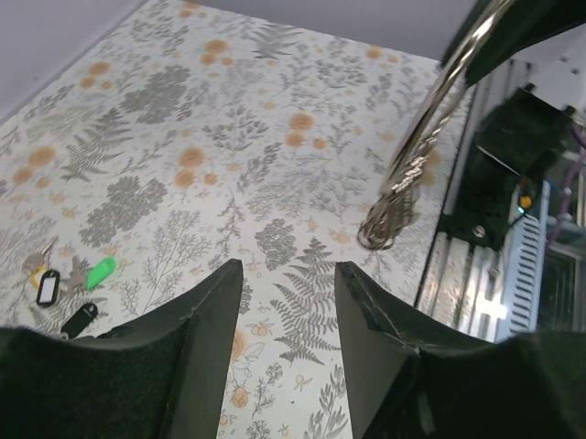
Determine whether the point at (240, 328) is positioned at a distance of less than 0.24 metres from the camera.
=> no
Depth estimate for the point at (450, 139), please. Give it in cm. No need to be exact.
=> about 55 centimetres
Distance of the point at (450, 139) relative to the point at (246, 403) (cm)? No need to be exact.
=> about 47 centimetres
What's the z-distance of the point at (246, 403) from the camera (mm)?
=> about 370 millimetres
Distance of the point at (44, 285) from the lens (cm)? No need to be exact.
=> about 43 centimetres
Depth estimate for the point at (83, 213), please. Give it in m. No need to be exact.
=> about 0.49 metres
